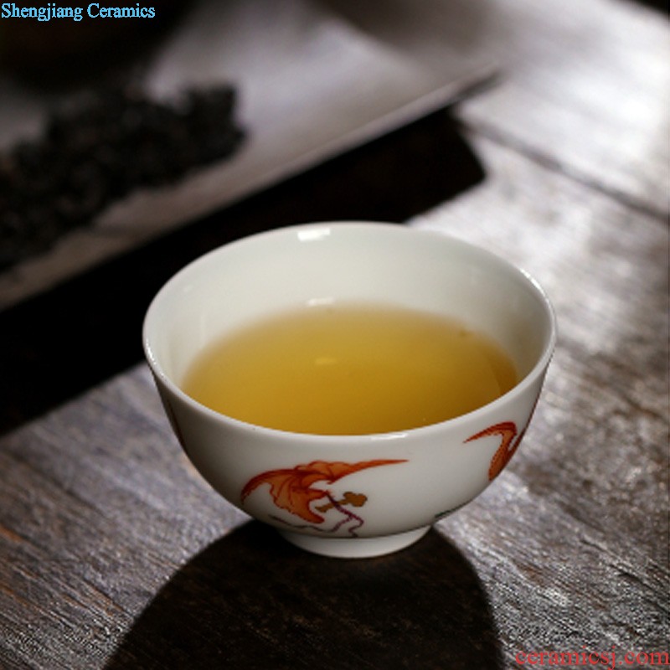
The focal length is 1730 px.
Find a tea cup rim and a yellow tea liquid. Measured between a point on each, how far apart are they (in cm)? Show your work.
Tea cup rim: pixel (353, 438), depth: about 27.5 cm
Yellow tea liquid: pixel (350, 371), depth: about 31.7 cm
Difference across the image: about 1.0 cm
Depth difference = 31.7 - 27.5 = 4.2 cm
Straight-line distance = sqrt(difference across the image^2 + depth difference^2) = sqrt(1.0^2 + 4.2^2) = 4.3 cm
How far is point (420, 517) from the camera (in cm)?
29.0
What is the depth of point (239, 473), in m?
0.287
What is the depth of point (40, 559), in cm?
31.5
